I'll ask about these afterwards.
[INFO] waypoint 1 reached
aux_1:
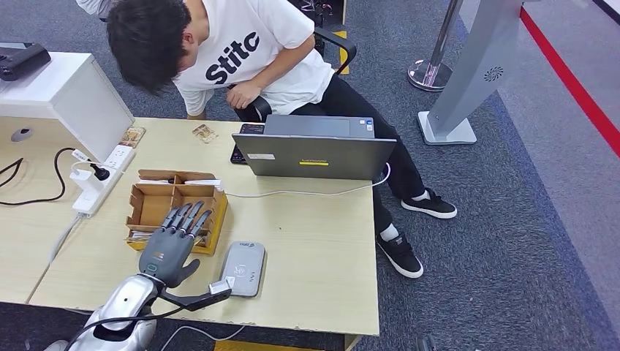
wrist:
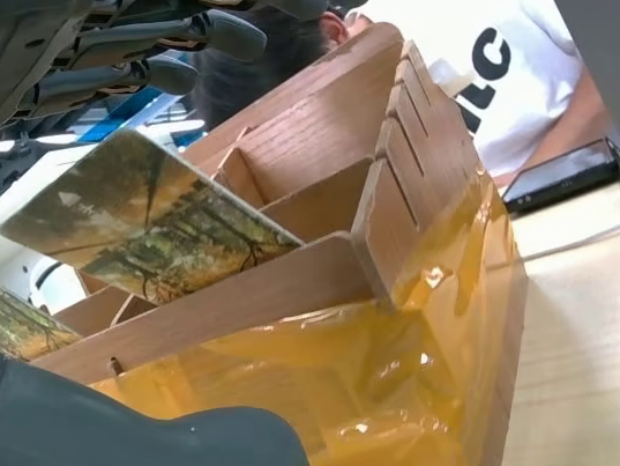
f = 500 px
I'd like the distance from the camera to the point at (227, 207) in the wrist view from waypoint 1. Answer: 97 mm.
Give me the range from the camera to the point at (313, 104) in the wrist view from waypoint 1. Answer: 208 mm.
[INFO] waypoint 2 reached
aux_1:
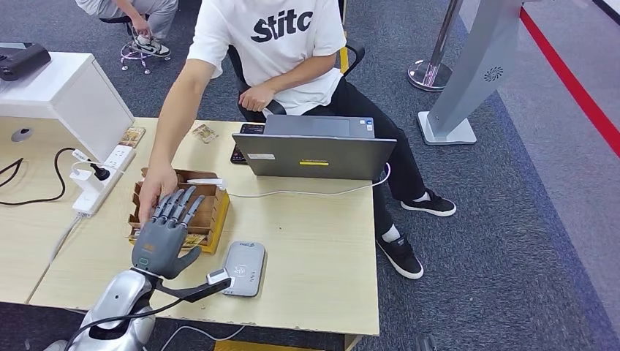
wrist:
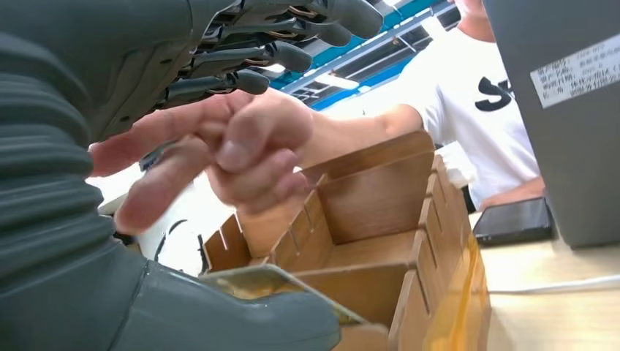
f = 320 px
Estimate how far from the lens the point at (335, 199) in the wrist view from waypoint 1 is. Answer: 126 mm.
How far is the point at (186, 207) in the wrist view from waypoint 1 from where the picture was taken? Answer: 96 mm.
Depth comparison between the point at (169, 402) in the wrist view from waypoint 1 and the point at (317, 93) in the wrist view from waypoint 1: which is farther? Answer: The point at (317, 93) in the wrist view from waypoint 1.
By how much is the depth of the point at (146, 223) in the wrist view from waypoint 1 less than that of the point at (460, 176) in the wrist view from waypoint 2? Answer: 76 mm.
